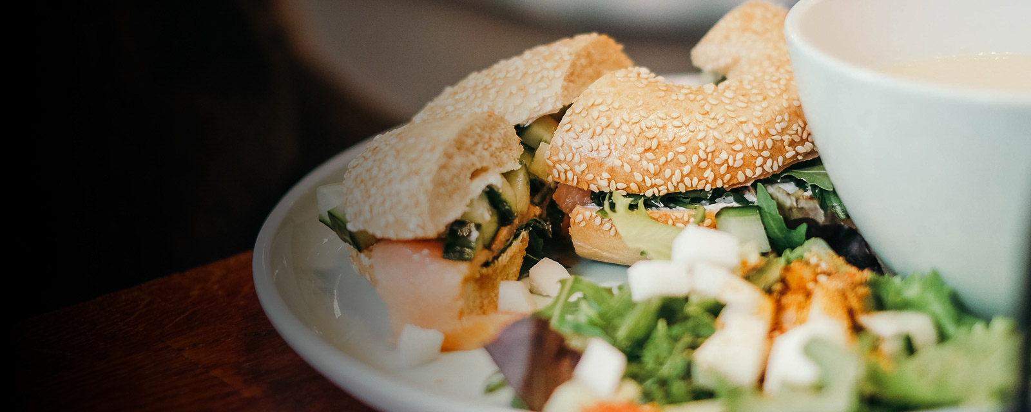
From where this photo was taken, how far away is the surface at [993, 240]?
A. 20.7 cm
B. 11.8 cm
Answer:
A
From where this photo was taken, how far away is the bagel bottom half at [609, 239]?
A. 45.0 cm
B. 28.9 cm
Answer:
B
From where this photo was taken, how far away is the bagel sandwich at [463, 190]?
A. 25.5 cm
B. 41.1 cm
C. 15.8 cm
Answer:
A
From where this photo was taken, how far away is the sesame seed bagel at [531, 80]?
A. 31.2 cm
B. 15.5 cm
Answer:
A
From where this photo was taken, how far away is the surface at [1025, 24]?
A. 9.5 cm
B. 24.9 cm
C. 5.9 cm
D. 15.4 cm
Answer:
B
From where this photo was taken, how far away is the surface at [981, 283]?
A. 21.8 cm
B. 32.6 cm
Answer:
A
